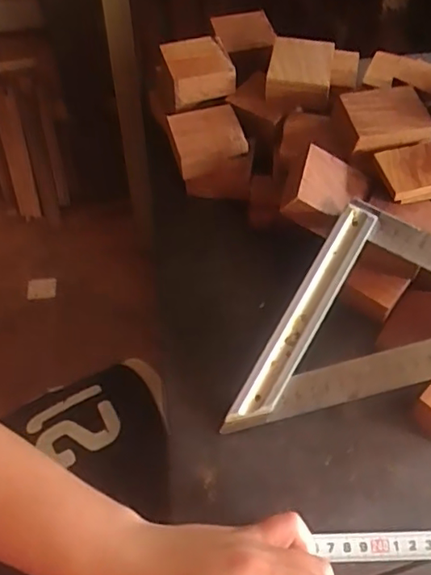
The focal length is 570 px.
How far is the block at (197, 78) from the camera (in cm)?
51.5
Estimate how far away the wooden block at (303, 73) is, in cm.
50.3
